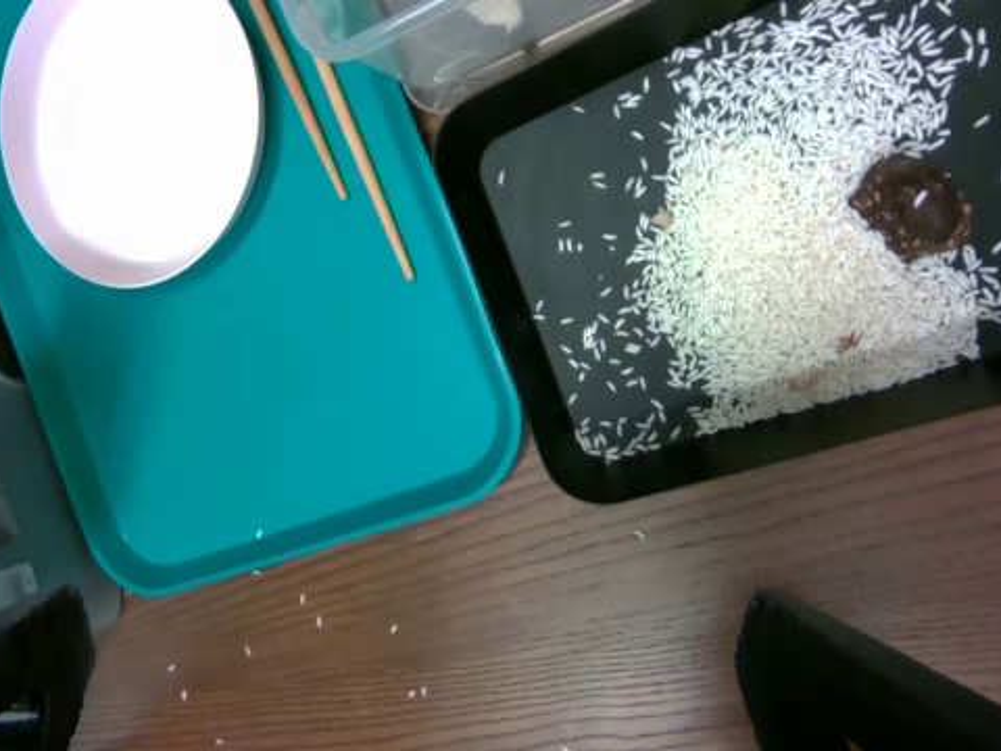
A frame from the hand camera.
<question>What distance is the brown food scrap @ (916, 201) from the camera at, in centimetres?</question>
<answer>The camera is 26.6 cm from the brown food scrap @ (916, 201).</answer>
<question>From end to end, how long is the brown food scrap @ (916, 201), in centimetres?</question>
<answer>Probably 4.3 cm.</answer>
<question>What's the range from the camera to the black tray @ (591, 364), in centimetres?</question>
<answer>It's about 32.3 cm away.</answer>
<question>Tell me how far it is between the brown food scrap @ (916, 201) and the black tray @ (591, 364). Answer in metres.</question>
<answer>0.143 m or so.</answer>
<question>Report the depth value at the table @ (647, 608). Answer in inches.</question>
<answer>Roughly 13.0 in.</answer>
